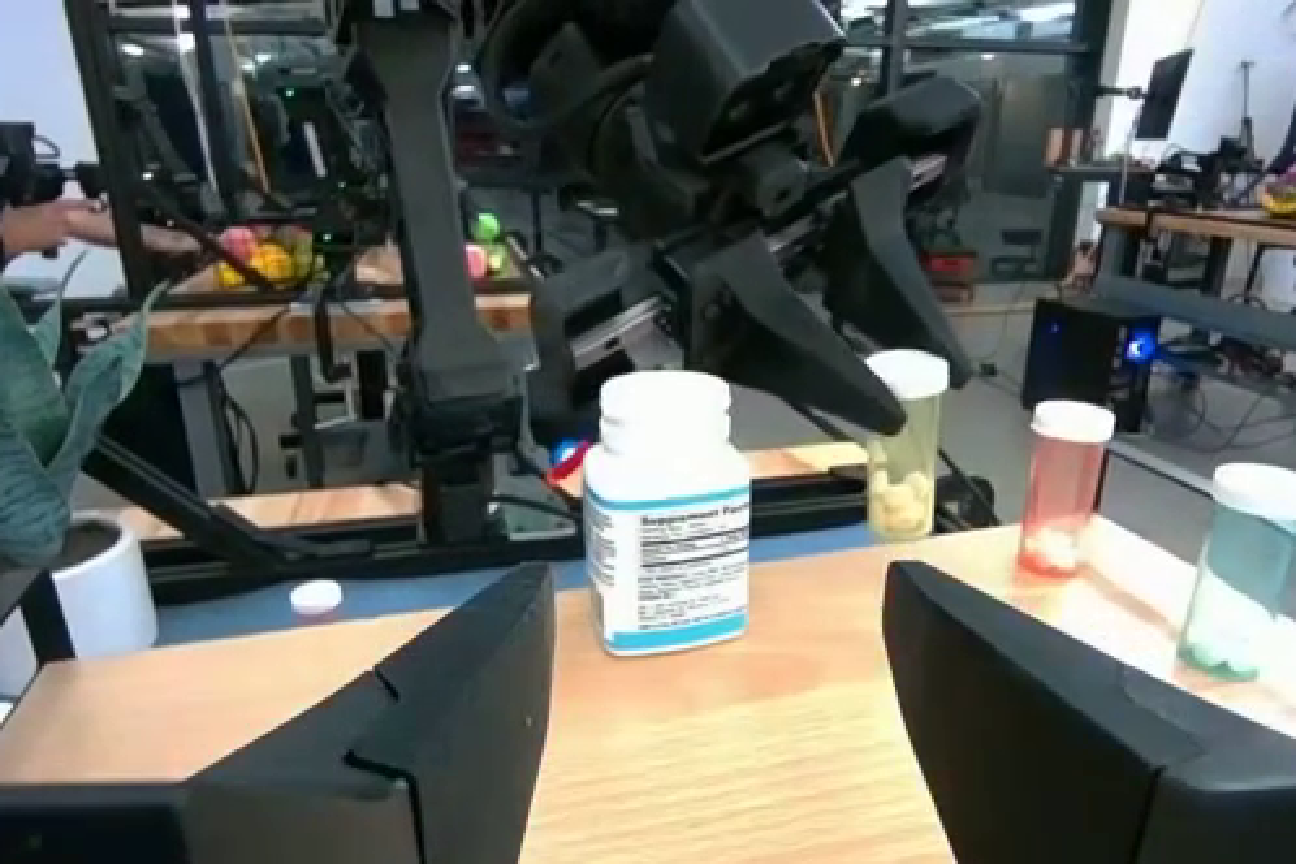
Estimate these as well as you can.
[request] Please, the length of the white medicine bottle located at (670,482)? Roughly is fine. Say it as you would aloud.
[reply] Nine centimetres
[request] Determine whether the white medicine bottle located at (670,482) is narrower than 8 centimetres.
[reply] Yes
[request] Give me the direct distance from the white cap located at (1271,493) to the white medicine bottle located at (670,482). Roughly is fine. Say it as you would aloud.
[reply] Seventeen centimetres
